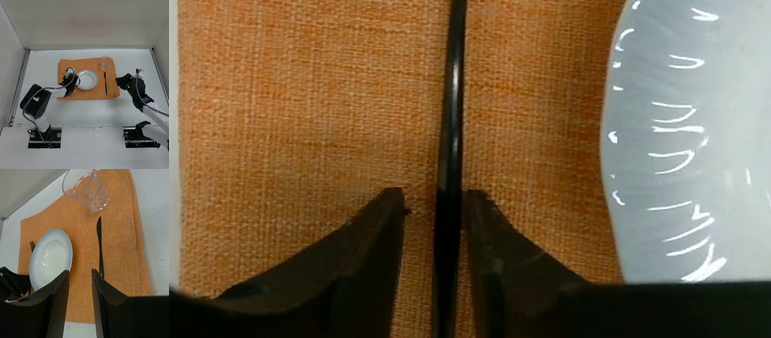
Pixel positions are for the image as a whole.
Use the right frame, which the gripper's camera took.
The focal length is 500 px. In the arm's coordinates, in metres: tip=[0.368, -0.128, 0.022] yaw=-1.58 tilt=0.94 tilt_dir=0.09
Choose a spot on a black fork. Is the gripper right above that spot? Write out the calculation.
Black fork: at (455, 25)
Spot straight below the gripper: (440, 200)
Offset right in the image ≈ 0.006 m
Offset up in the image ≈ 0.052 m
Image right, in the arm's axes = (cos(yaw), sin(yaw)) = (cos(-1.58), sin(-1.58)) = (-0.009, -1.000)
Image up, in the arm's axes = (-sin(yaw), cos(yaw)) = (1.000, -0.009)
Move = offset right × image right + offset up × image up = 0.006 × (-0.009, -1.000) + 0.052 × (1.000, -0.009) = (0.052, -0.006) m
Target = tip + move = (0.368, -0.128) + (0.052, -0.006) = (0.420, -0.134) m
Distance to move = √(0.052² + (-0.006)²) = 0.052 m
Lined up (within 0.02 m)? 0.052 ≥ 0.02, so no
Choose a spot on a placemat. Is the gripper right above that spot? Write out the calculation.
Placemat: at (305, 25)
Spot straight below the gripper: (440, 200)
Offset right in the image ≈ -0.039 m
Offset up in the image ≈ 0.053 m
Image right, in the arm's axes = (cos(yaw), sin(yaw)) = (cos(-1.58), sin(-1.58)) = (-0.009, -1.000)
Image up, in the arm's axes = (-sin(yaw), cos(yaw)) = (1.000, -0.009)
Move = offset right × image right + offset up × image up = -0.039 × (-0.009, -1.000) + 0.053 × (1.000, -0.009) = (0.053, 0.039) m
Target = tip + move = (0.368, -0.128) + (0.053, 0.039) = (0.421, -0.089) m
Distance to move = √(0.053² + 0.039²) = 0.066 m
Lined up (within 0.02 m)? 0.066 ≥ 0.02, so no
